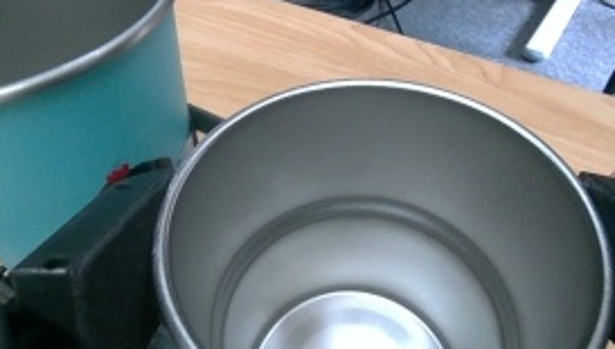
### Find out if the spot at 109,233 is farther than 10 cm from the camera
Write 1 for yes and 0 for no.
0

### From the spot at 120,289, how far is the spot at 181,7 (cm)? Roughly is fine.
40

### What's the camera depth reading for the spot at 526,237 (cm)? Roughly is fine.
10

